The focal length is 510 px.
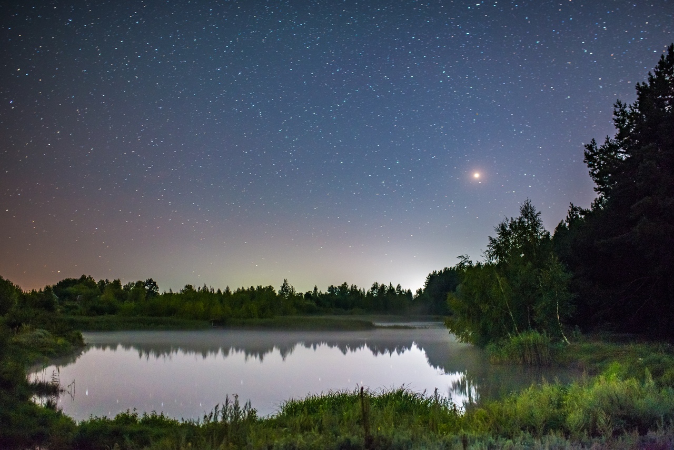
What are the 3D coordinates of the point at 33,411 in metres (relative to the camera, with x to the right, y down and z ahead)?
(-6.04, 3.72, 10.22)

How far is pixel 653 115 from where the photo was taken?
78.1 feet

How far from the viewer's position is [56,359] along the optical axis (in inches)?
969

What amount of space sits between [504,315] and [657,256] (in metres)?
7.16

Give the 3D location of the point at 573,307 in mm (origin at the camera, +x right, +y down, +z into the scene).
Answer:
(11008, 3820, 23859)

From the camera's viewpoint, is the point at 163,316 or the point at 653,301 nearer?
the point at 653,301

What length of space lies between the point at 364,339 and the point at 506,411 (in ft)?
113

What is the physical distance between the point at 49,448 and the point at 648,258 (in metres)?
24.3

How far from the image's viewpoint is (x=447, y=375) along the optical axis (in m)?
20.1

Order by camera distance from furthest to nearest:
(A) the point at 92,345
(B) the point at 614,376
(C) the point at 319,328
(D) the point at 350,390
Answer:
1. (C) the point at 319,328
2. (A) the point at 92,345
3. (D) the point at 350,390
4. (B) the point at 614,376

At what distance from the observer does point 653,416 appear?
7.36 m

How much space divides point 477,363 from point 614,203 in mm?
11121

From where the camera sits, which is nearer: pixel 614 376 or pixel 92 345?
pixel 614 376

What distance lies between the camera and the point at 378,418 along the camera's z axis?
7922mm

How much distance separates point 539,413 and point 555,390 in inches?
86.7

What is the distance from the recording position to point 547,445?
18.1 ft

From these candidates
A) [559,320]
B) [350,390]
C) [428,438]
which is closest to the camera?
[428,438]

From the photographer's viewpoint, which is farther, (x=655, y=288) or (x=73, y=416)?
(x=655, y=288)

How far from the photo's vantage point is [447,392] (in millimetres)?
15648

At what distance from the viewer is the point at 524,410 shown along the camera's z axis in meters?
7.98

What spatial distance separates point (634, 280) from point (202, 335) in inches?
1418

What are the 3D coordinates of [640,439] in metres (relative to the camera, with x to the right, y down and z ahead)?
(3.67, 2.60, 6.21)

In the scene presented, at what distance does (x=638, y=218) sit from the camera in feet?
78.9
